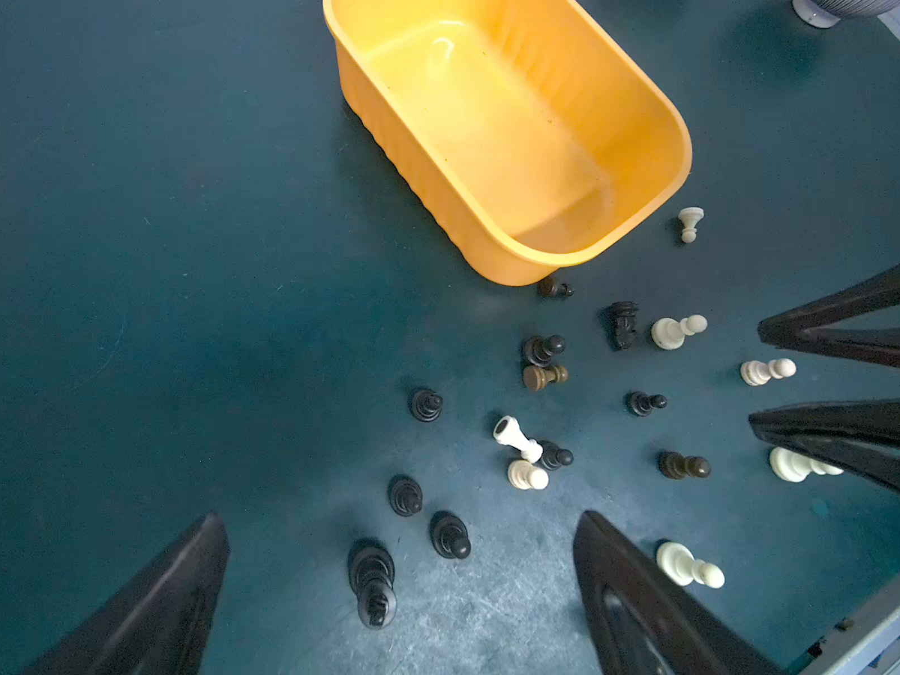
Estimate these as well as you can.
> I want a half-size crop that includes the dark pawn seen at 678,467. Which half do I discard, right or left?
left
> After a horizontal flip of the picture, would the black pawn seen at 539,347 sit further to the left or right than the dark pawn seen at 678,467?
right
